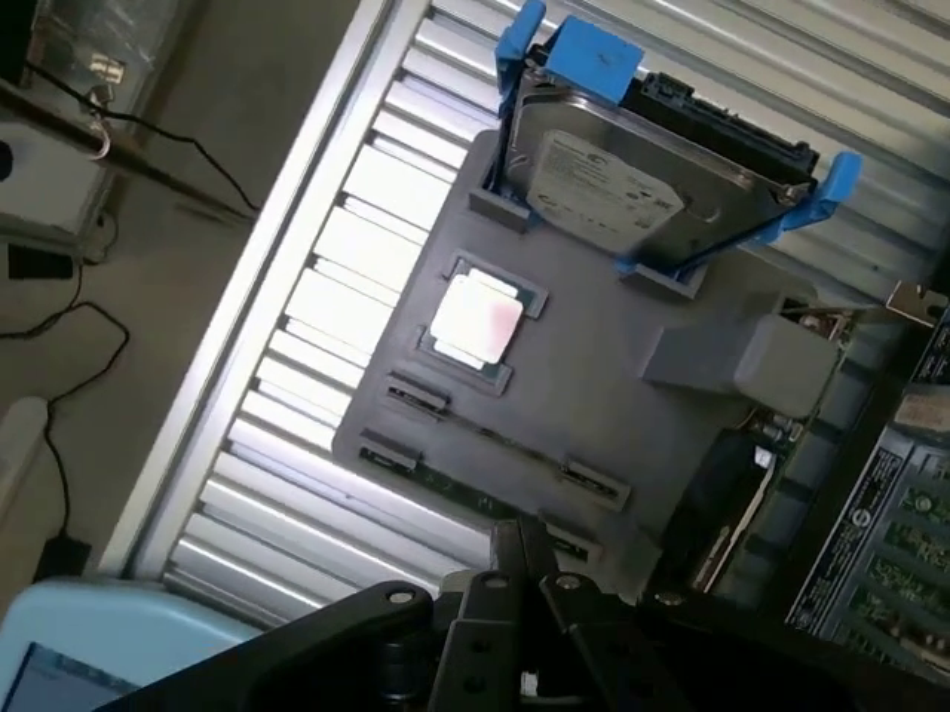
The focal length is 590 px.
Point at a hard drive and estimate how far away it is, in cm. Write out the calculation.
Pixel: (661, 177)
Endpoints: (514, 103), (760, 224)
Span in pixels = √((760 − 514)² + (224 − 103)²) = 274 px
True span ≈ 10.0 cm
Distance = focal length × true span ÷ span in pixels = 590 × 10.0 ÷ 274 = 21.5 cm
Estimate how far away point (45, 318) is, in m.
1.193
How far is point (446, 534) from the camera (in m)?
0.344
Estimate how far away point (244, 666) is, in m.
0.080
